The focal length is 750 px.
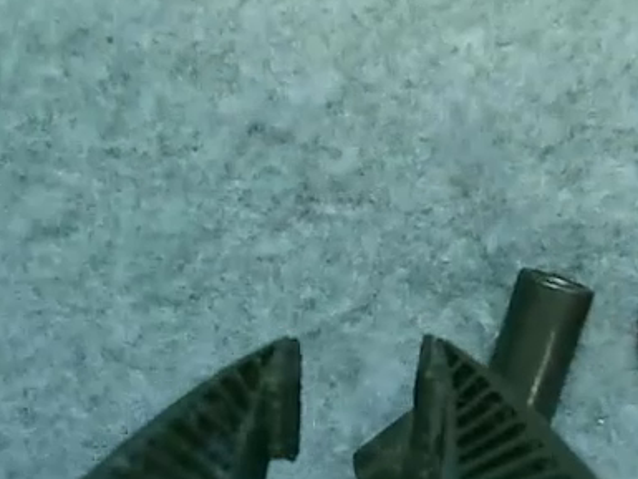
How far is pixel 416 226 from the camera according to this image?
0.189 m

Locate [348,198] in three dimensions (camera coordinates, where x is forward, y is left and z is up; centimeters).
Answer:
(19.3, -0.8, 1.1)

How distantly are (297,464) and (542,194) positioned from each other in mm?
96

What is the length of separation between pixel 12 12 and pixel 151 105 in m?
0.051

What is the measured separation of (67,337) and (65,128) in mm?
59

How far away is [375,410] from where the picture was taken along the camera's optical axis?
19.5 centimetres

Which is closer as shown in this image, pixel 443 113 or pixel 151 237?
pixel 443 113

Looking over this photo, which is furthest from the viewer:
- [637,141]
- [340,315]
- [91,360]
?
[91,360]

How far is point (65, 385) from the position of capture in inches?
8.63

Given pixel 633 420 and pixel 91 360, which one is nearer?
pixel 633 420

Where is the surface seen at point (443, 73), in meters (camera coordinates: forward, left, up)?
(0.184, -0.031, 0.041)

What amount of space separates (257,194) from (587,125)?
0.085 m

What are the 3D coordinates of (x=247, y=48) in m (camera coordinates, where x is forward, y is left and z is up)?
(0.198, 0.019, 0.050)

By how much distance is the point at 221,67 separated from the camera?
0.200 metres

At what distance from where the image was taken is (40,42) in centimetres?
21.5

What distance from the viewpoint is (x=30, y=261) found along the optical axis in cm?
22.0

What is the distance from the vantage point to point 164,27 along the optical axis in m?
0.204

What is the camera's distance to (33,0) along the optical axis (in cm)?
21.5

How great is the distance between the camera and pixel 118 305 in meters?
0.213

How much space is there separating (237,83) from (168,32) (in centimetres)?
2.5

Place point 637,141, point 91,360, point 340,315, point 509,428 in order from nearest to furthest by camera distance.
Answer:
point 509,428 < point 637,141 < point 340,315 < point 91,360

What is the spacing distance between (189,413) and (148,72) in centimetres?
13.0

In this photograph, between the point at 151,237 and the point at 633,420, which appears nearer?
the point at 633,420
